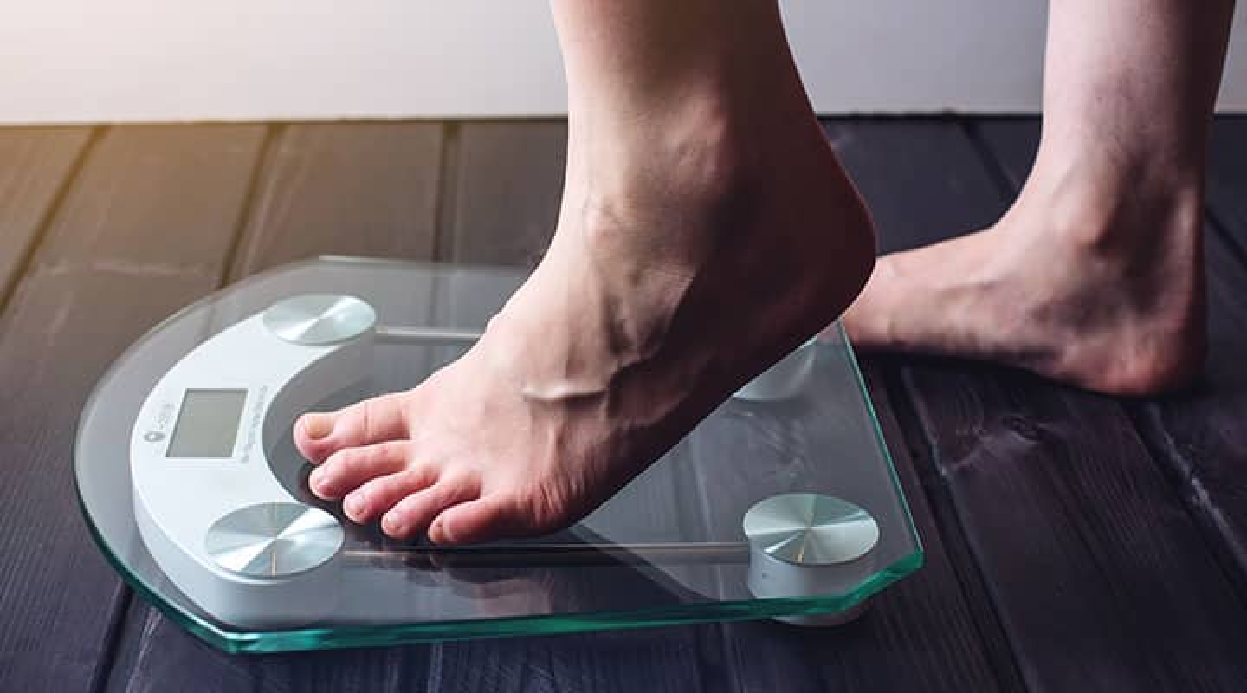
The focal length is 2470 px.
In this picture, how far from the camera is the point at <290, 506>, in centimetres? approx. 89.1 cm
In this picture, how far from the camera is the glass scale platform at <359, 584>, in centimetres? approx. 87.1 cm
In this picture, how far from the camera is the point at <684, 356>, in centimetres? approx. 88.9 cm
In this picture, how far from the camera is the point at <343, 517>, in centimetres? approx. 90.2 cm
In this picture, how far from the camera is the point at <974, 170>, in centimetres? approx. 128.4 cm
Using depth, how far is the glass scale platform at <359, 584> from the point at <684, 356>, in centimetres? approx. 14.2 cm
